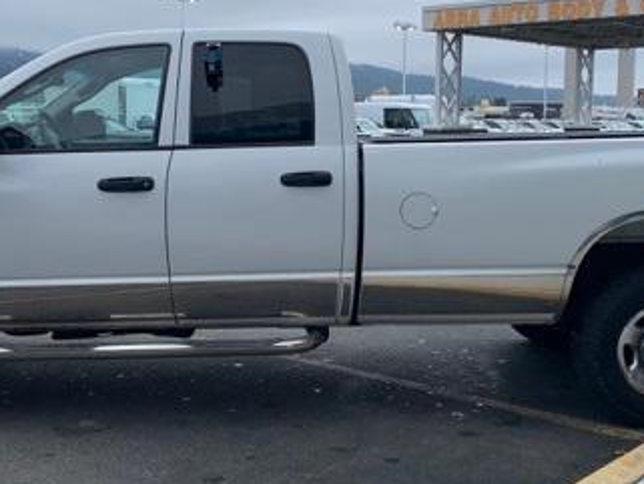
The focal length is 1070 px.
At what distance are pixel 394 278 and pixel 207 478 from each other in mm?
1367

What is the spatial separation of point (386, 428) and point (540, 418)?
2.89 feet

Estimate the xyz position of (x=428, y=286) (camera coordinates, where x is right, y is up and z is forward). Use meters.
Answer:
(0.54, -0.22, 5.42)

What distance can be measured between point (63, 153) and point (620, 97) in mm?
66191

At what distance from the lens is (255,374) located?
674cm

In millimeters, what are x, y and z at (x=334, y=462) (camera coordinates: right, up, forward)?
(56, -1055, 5123)

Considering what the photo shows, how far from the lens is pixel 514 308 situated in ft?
18.1

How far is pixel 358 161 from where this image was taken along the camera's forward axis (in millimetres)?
5337

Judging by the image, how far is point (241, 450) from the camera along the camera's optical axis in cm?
528

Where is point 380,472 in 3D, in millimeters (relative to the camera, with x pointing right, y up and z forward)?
(269, -1072, 4989)

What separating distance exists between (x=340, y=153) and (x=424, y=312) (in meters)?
0.93

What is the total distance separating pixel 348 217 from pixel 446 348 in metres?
2.45

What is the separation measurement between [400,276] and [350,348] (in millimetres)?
2164

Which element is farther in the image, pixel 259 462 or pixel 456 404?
pixel 456 404

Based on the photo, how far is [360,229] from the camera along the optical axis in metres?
5.35

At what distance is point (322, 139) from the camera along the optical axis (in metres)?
5.36

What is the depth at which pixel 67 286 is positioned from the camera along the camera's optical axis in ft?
17.4

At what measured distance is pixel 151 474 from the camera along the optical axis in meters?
4.90

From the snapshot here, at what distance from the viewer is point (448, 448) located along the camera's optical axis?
5.35 meters
